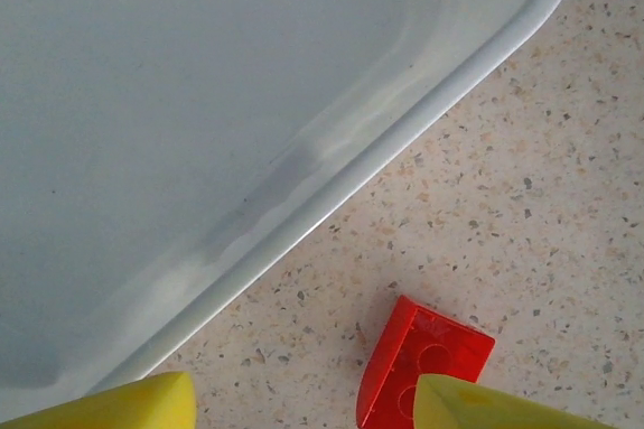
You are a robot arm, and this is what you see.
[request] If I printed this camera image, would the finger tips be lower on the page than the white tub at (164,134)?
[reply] Yes.
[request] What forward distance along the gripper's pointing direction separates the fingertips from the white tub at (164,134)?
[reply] 93 mm.
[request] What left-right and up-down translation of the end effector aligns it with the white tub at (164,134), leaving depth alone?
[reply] 53 mm left, 33 mm up.
